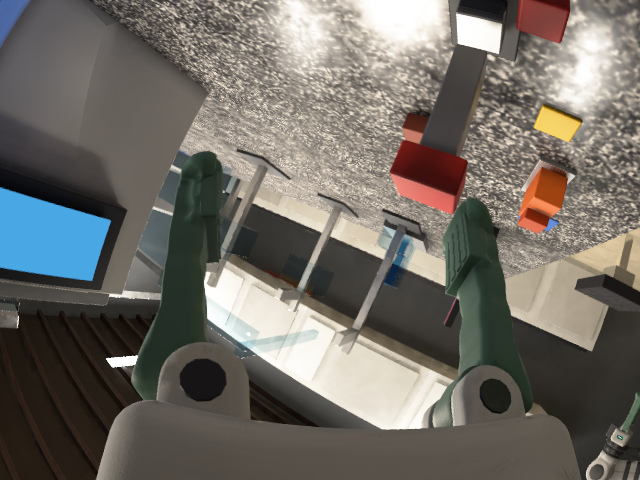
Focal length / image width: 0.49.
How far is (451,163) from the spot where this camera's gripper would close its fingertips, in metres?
0.064

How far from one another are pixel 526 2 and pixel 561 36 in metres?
0.026

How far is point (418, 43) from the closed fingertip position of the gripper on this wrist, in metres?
0.258

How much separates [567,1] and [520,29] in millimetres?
33

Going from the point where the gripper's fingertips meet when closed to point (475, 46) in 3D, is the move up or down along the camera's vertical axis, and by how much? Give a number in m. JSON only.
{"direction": "up", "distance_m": 0.128}

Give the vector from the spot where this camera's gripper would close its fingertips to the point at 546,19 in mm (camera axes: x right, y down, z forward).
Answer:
(101, -90, -35)

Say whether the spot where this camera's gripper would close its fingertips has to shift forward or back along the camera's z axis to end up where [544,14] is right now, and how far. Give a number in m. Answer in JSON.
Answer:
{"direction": "back", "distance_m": 0.037}

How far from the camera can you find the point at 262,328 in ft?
14.296

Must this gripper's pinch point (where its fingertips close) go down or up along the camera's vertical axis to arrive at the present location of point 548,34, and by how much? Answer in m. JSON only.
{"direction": "up", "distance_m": 0.087}

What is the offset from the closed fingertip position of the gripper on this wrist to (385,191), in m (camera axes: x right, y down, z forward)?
(0.196, -0.135, 0.835)

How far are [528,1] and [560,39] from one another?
0.028 metres

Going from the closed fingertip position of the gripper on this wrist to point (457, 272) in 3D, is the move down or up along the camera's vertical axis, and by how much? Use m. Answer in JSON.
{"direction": "down", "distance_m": 0.029}

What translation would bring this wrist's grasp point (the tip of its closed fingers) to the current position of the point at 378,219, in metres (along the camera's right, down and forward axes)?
(0.284, -0.086, 1.433)

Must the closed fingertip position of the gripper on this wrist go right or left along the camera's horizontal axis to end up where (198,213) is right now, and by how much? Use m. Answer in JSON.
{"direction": "left", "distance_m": 0.047}

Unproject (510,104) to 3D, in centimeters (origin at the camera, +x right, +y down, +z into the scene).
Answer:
(21.9, -15.6, 29.6)

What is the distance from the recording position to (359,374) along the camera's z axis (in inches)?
147.24

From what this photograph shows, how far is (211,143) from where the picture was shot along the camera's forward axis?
4.799ft

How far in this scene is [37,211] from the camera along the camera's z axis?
40.3 centimetres

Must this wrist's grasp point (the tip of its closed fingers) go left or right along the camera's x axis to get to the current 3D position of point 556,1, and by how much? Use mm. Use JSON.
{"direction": "right", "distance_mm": 101}

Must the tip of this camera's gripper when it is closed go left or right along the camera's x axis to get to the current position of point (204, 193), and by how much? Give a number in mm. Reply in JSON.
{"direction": "left", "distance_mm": 49}
